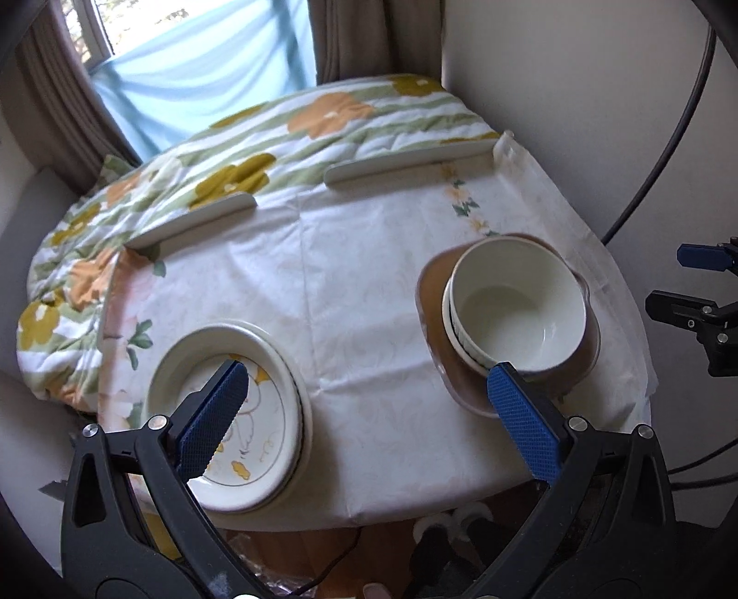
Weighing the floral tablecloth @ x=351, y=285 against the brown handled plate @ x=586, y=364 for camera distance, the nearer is the brown handled plate.
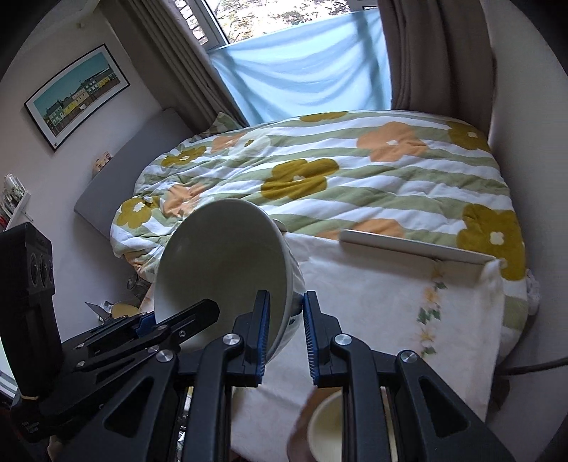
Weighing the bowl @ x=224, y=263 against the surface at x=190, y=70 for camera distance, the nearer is the bowl @ x=224, y=263.
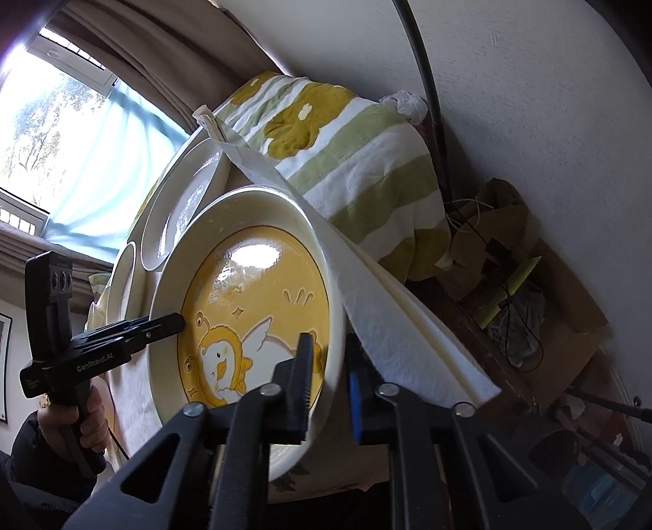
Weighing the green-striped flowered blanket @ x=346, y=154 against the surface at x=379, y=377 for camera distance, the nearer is the surface at x=379, y=377.
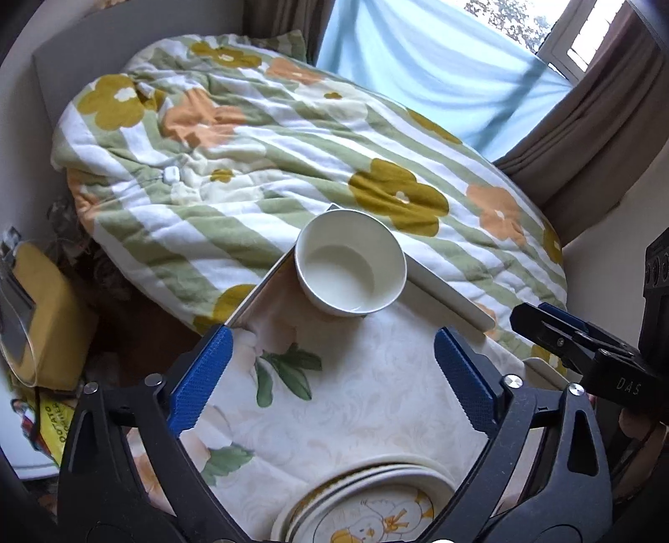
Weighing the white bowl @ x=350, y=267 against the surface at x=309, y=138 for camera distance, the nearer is the white bowl @ x=350, y=267.
